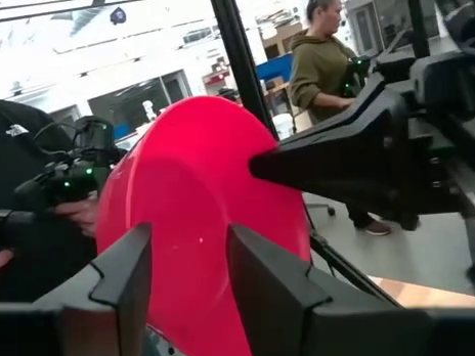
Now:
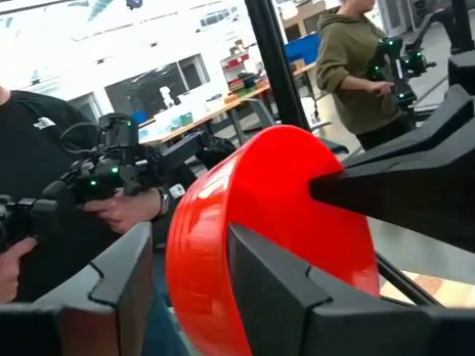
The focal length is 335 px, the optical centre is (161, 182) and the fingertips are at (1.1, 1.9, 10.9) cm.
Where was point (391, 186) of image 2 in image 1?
[318, 158]
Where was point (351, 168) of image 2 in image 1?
[286, 144]
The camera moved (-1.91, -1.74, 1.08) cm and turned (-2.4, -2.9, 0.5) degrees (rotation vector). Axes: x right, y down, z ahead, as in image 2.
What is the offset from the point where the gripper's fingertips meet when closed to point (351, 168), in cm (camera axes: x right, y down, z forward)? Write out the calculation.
Match in image 1: (286, 144)
Lens distortion: small
Without the rotation = (286, 144) rotated by (2.4, 2.9, -0.5) degrees = (306, 128)
Parallax in x = 306 - 351 = -45 px
Pixels from centre = 306 - 161 = 145 px
Depth = (focal length * move right - pixels from centre * move ahead) / parallax = (335 * (-1.91) - 145 * 1.08) / (-45) = (-639.85 - 156.6) / (-45) = -796.45 / (-45) = 17.7 cm
Right of the camera ≈ 10.2 cm
Down from the camera ≈ -0.8 cm
Offset = (right, down, depth) - fingertips = (10.2, -0.8, 17.7) - (1.1, 1.9, 10.9) = (9.1, -2.7, 6.8) cm
Is that point where the fingertips would close? no
